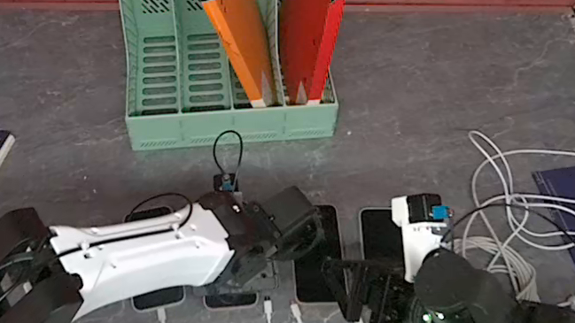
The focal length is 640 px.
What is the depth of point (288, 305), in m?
0.87
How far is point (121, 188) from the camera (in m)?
0.99
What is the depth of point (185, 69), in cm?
113.5
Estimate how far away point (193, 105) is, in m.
1.08
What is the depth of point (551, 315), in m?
0.58
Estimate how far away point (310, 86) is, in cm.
96.7
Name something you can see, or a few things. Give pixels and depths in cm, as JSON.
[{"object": "orange folder", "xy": [229, 0], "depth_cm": 85.8}, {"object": "green plastic file organizer", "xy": [182, 88], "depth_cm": 111.3}]
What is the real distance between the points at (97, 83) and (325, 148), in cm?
40.9
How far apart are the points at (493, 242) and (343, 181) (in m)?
0.23
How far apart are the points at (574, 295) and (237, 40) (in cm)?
58.1
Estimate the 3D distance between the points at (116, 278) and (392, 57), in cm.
77.7
